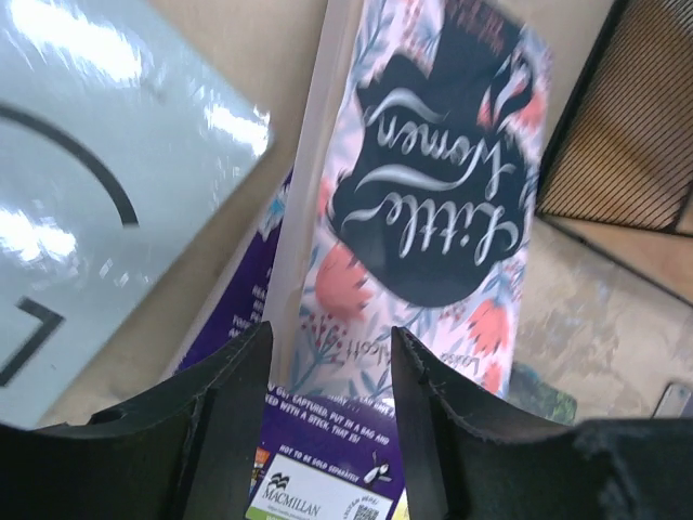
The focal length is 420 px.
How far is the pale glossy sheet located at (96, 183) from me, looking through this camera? 0.162 m
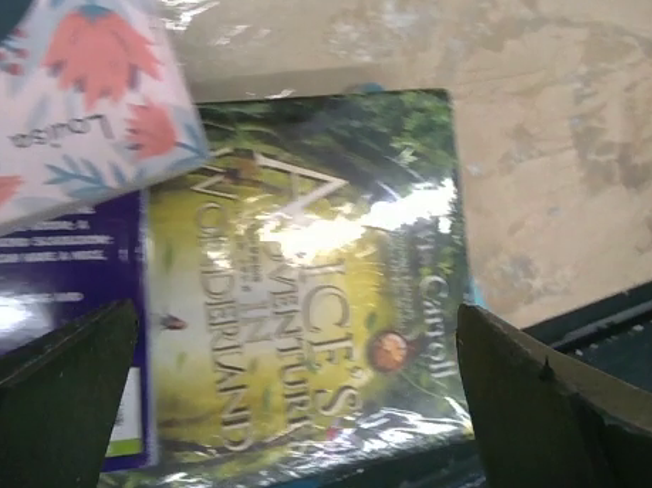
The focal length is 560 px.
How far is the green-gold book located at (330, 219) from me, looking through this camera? 0.217 m
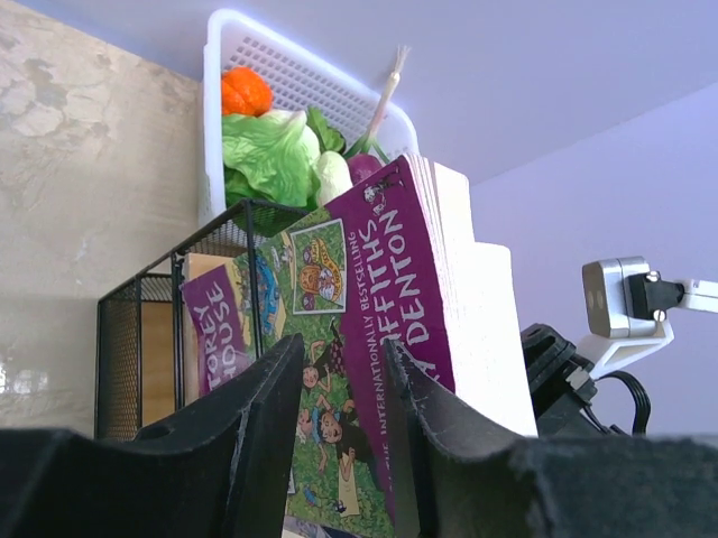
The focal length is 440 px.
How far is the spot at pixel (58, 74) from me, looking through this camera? 0.412 m
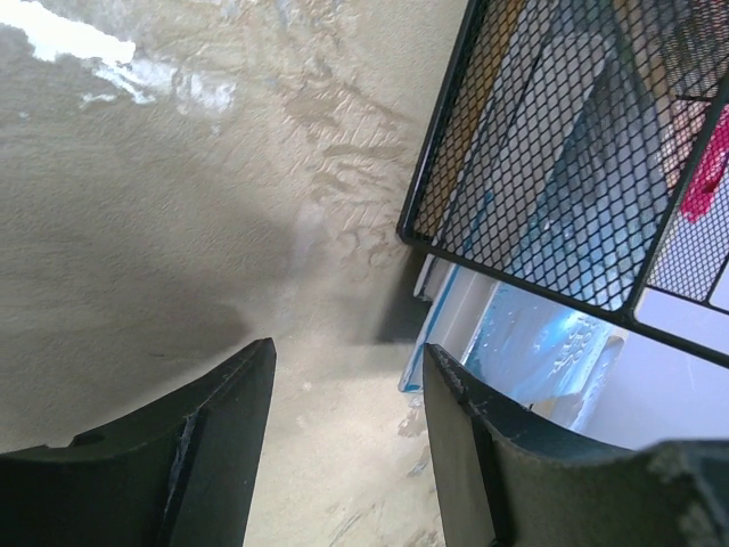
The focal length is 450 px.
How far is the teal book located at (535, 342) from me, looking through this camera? 0.212 m
